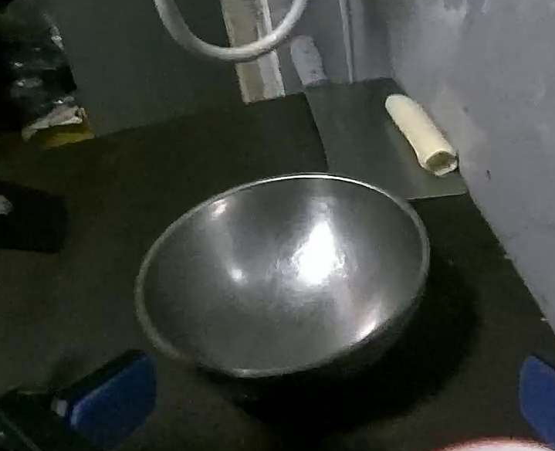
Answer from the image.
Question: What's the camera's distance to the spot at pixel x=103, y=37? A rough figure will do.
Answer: approx. 1.05m

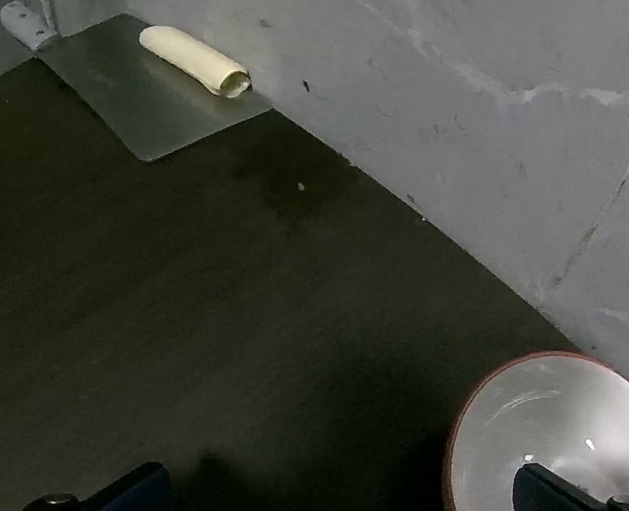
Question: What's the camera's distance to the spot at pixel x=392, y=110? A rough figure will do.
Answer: approx. 0.23m

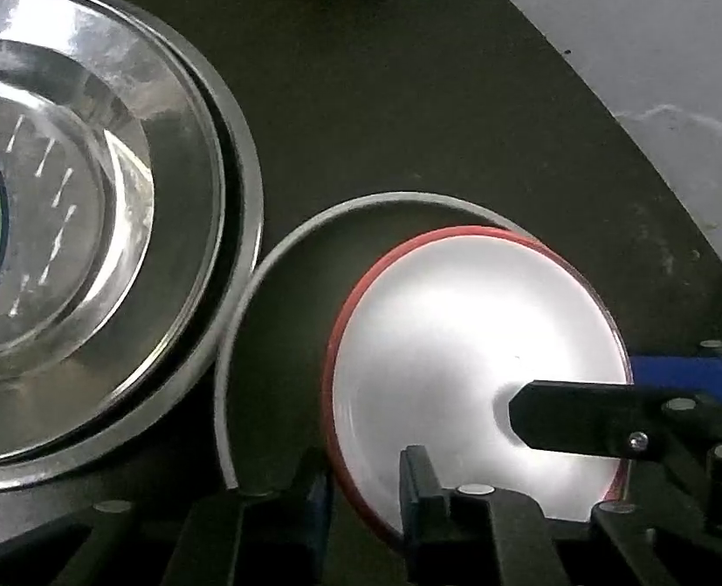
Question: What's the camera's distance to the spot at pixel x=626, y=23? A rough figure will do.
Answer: approx. 0.29m

